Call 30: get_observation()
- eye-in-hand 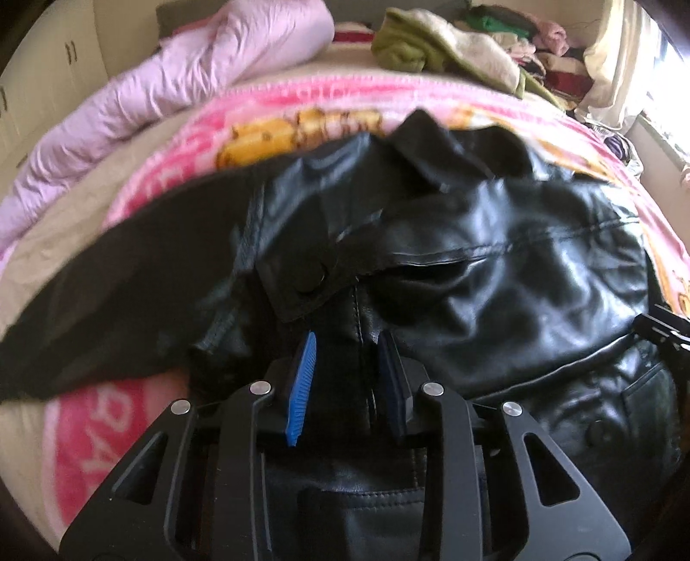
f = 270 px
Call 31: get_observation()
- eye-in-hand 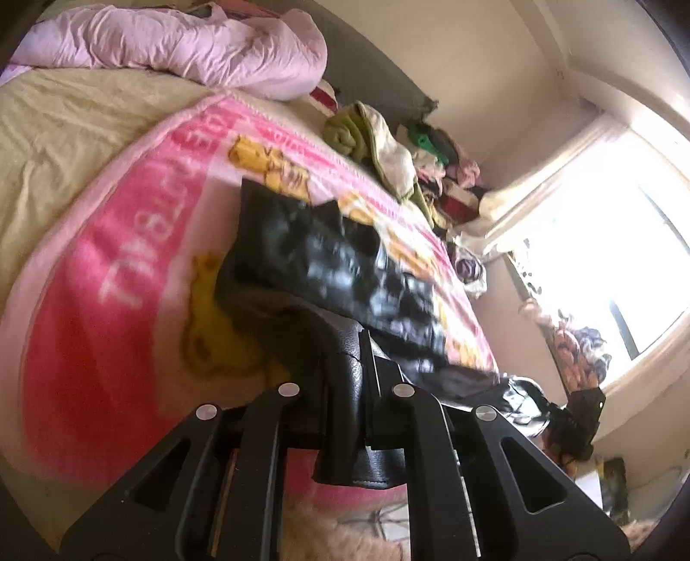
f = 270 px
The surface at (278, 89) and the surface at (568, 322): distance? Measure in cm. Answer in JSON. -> {"value_cm": 229.8}
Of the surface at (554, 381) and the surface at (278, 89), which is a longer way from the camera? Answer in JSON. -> {"value": "surface at (554, 381)"}
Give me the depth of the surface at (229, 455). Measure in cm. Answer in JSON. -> {"value_cm": 6.1}
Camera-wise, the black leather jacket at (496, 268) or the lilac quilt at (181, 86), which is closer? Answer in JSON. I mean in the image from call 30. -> {"value": "black leather jacket"}
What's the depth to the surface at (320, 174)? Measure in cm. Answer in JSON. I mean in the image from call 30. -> {"value_cm": 18.6}
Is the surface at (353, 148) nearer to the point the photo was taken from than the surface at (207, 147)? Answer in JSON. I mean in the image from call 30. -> {"value": true}
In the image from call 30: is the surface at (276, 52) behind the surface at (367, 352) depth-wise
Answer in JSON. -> {"value": true}
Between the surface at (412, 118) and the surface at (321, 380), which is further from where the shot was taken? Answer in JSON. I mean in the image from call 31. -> {"value": "surface at (412, 118)"}
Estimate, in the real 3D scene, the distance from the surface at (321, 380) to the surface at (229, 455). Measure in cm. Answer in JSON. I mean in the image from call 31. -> {"value_cm": 4.2}
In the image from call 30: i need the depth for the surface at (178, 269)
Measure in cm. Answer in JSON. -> {"value_cm": 13.6}
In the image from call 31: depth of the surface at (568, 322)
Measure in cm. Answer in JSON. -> {"value_cm": 145.1}
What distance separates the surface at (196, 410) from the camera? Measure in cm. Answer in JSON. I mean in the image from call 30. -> {"value_cm": 6.5}
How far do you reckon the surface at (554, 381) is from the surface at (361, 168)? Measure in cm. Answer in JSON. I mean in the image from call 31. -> {"value_cm": 181.5}
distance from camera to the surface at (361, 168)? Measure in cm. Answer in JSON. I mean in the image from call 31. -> {"value_cm": 102.0}
